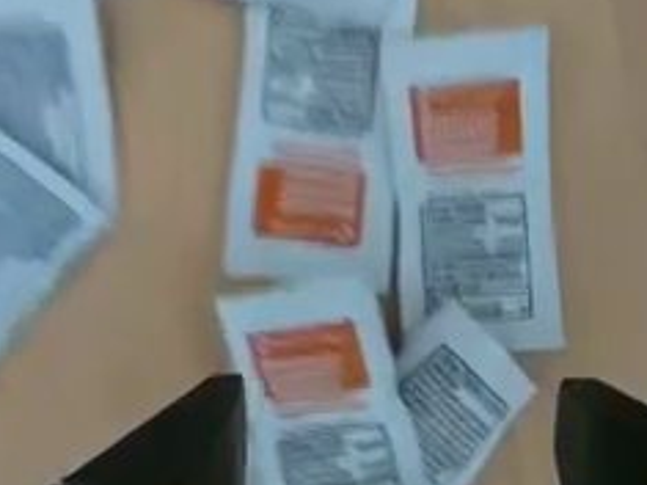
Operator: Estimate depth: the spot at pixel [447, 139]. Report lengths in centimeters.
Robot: ~17.8 centimeters.
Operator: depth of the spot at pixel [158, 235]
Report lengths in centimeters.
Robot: ~17.9 centimeters.
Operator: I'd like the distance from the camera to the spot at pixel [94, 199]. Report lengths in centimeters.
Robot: ~17.7 centimeters.
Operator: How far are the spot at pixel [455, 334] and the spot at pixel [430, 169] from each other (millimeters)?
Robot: ~33 millimeters.
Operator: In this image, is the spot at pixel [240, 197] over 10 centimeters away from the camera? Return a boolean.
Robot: True
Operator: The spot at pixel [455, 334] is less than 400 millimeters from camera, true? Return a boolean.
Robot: True
